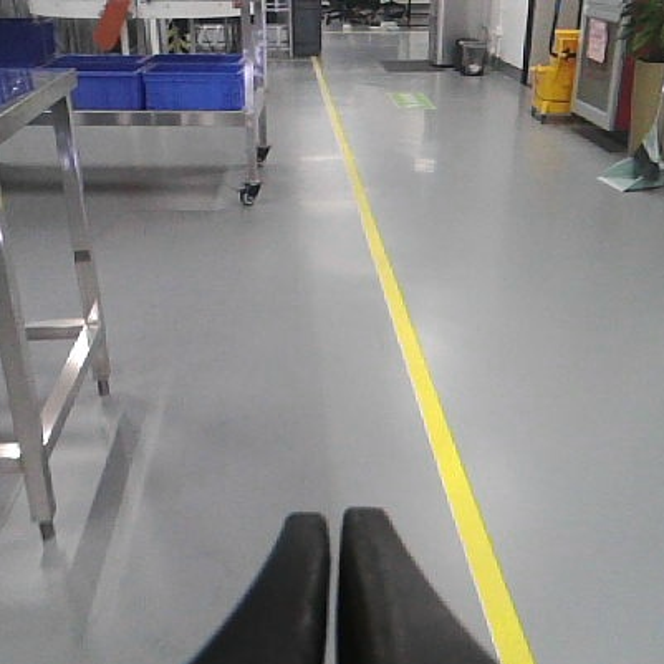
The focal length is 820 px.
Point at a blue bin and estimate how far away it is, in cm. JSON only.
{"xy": [176, 86], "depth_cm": 343.8}
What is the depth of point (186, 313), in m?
2.49
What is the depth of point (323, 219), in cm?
336.6
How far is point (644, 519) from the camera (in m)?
1.62
